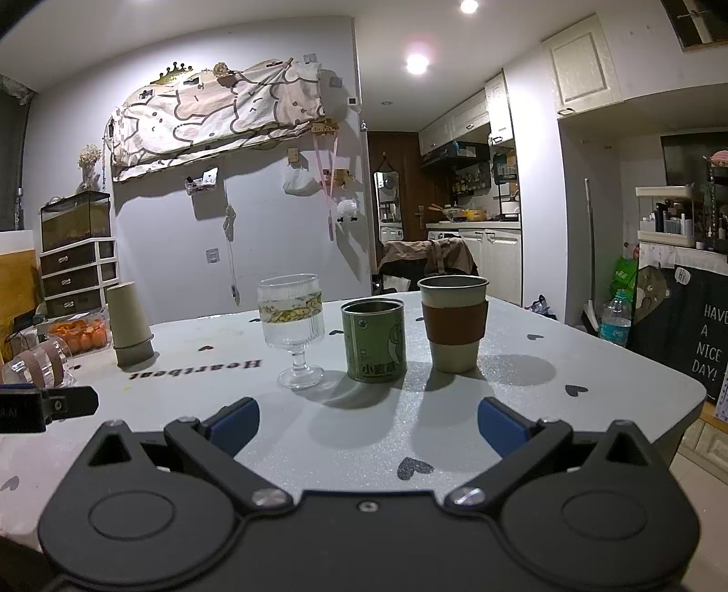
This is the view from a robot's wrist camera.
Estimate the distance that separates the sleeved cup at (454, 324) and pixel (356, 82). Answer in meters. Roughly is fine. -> 1.3 m
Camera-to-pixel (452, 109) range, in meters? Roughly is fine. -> 2.5 m
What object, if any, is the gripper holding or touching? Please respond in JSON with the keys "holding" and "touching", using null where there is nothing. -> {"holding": null, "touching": null}
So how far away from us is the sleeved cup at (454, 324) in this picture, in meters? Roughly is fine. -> 0.4 m
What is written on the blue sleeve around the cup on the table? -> The sleeve is brown, not blue.
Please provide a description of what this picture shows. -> A black two-fingered gripper faces a white table bearing a stemmed glass, a green tin and a sleeved cup, with a kitchen area and household furnishings in the background.
